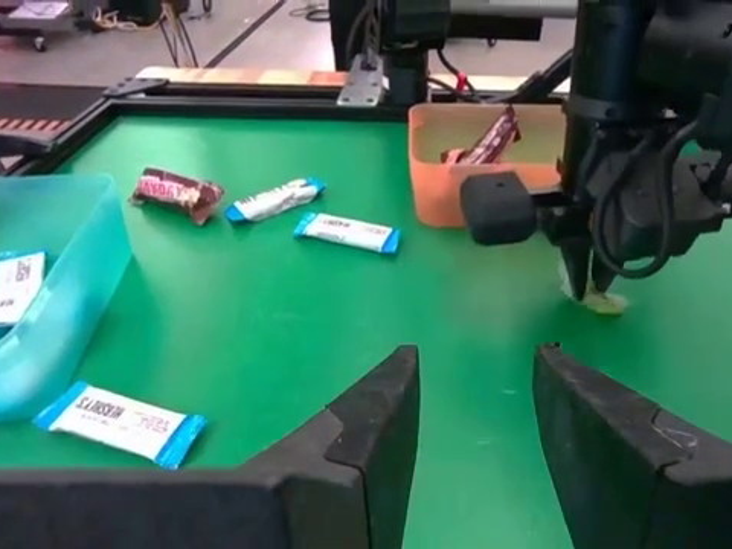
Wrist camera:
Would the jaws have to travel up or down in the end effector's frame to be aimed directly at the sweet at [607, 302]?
Down.
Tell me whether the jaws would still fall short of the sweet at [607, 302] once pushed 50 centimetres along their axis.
Nope.
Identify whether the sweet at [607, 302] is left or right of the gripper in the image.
Right.
